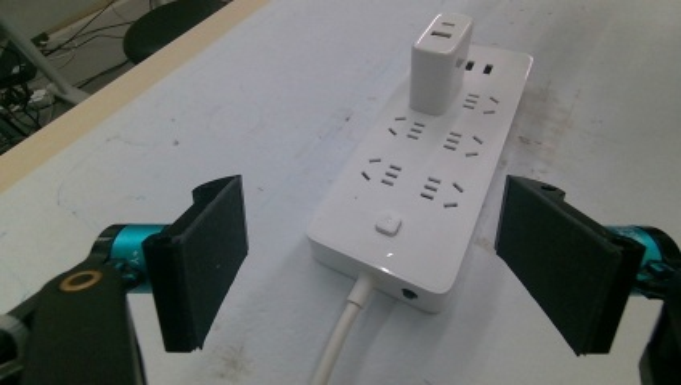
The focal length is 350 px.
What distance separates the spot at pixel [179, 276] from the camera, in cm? roughly 7.1 cm
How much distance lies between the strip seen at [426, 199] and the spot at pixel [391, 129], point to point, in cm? roughly 6.2 cm
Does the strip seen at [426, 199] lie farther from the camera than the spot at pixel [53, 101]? no
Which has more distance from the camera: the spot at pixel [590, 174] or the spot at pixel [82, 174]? the spot at pixel [82, 174]
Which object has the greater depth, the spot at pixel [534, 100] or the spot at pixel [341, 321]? the spot at pixel [534, 100]
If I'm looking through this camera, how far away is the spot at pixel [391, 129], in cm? roughly 23.9 cm
